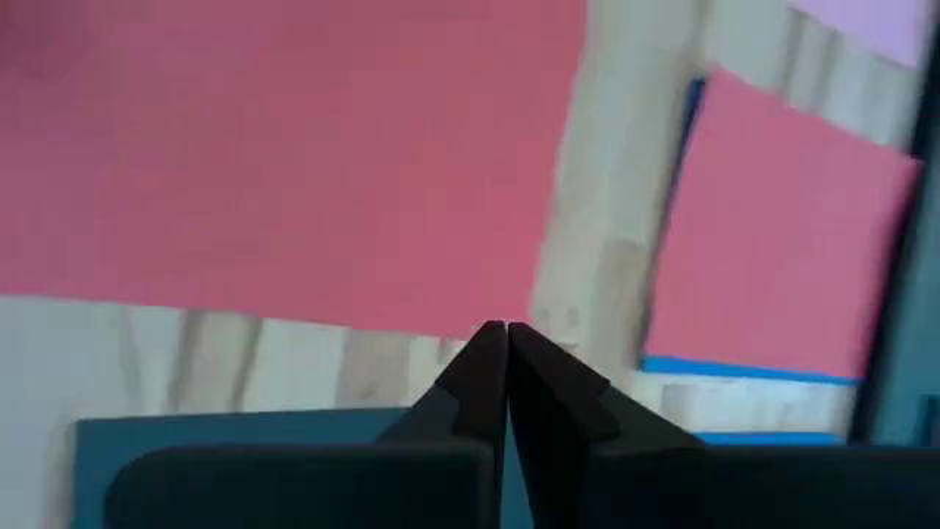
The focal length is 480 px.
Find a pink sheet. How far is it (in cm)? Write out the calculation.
Position in the image: (790, 193)
Edge pixels: (747, 364), (812, 116)
Apparent size = √((812 - 747)² + (364 - 116)²) = 256 px
Real size ≈ 23.5 cm
Distance from the camera = focal length · real size / apparent size = 480 · 23.5 / 256 = 44.1 cm
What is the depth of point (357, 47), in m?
0.271
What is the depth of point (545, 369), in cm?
7.9
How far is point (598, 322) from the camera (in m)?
0.361
